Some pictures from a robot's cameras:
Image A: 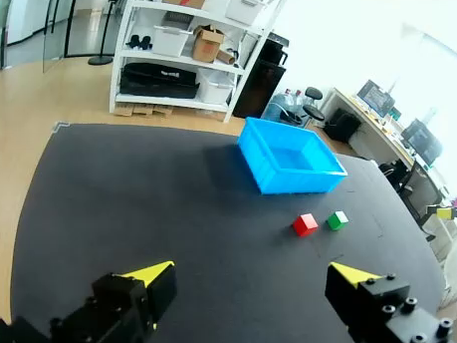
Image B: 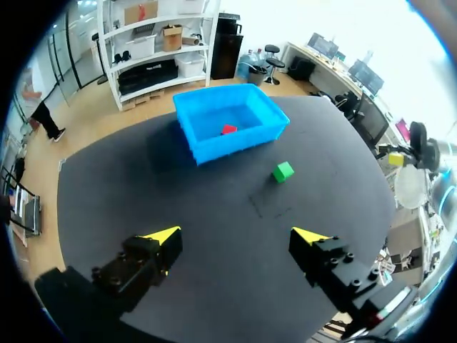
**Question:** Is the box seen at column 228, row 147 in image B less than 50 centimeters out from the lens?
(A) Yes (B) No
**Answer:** (A)

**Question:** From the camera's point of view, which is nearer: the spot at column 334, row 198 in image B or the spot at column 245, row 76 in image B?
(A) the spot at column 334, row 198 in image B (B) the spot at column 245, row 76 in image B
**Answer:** (A)

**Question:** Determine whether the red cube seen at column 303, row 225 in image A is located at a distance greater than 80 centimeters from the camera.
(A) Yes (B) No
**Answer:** (B)

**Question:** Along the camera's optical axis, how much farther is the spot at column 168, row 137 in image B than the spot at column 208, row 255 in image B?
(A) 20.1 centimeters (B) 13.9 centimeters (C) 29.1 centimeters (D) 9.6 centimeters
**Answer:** (D)

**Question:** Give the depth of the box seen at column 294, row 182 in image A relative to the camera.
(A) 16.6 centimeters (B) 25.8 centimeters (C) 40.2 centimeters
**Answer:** (C)

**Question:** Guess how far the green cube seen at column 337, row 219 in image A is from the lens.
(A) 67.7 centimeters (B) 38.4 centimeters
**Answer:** (B)

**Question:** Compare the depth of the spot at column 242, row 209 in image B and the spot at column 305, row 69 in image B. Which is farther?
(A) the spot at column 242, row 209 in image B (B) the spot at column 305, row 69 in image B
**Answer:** (B)

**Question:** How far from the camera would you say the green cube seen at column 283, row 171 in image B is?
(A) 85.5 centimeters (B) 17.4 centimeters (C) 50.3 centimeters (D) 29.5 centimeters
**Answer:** (D)

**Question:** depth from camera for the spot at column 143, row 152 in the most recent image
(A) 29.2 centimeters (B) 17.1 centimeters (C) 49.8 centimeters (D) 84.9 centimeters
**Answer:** (A)

